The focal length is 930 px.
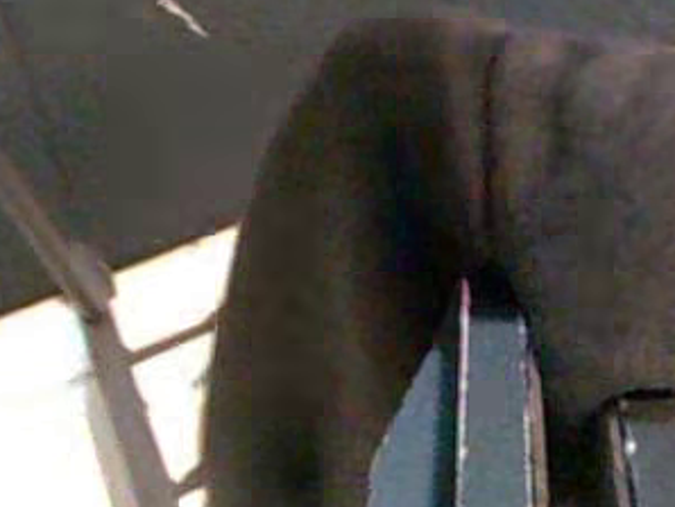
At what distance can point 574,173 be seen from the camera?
3.01 inches

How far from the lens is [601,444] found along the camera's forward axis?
0.07 meters

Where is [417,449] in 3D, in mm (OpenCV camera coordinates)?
(6, 15, 71)

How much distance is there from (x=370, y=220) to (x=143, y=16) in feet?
3.17

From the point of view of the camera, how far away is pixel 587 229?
0.248ft

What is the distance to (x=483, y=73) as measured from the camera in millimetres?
86

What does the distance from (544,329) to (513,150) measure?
0.053 ft

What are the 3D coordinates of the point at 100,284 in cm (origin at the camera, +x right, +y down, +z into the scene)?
(-17.4, 2.1, 73.4)

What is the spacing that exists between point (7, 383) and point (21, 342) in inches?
1.41

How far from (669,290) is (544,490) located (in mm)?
18

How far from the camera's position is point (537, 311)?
78mm

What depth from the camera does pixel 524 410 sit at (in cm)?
7.0

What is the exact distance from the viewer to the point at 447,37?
0.294 ft

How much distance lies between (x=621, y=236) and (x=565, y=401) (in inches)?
0.56

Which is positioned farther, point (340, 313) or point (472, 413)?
point (340, 313)

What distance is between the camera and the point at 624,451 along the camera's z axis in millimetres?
68

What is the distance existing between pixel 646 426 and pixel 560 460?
1.1 centimetres

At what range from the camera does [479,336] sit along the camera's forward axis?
7.8cm

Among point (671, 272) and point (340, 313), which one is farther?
point (340, 313)

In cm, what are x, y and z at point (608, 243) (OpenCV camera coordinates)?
(2.2, -0.1, 7.4)
